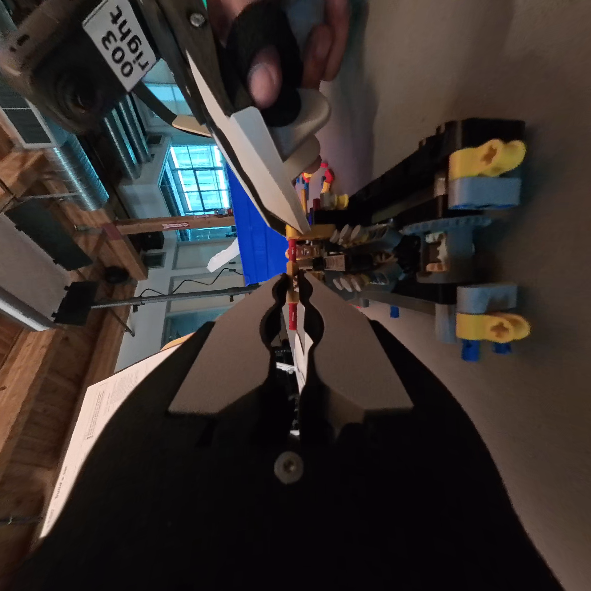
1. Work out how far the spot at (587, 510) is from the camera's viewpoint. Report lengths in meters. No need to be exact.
0.07 m
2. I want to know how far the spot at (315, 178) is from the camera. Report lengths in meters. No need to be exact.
0.29 m
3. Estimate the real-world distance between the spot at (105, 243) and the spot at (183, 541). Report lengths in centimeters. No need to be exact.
559 cm
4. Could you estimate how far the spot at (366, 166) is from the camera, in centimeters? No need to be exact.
17 cm
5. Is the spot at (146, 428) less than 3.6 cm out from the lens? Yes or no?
no
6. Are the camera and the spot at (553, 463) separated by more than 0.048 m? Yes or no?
yes
